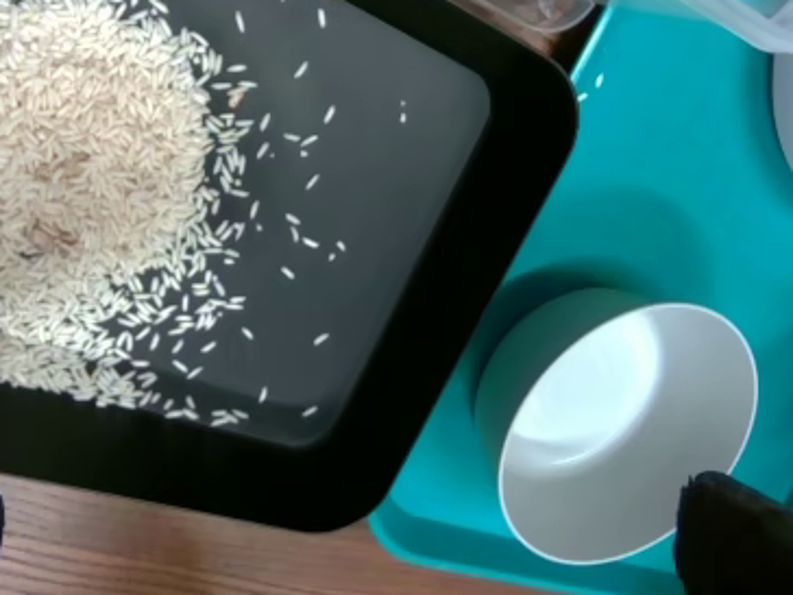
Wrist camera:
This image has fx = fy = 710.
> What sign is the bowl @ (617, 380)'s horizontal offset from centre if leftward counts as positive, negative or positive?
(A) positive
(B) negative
(B) negative
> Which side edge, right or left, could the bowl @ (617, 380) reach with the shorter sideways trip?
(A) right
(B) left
(A) right
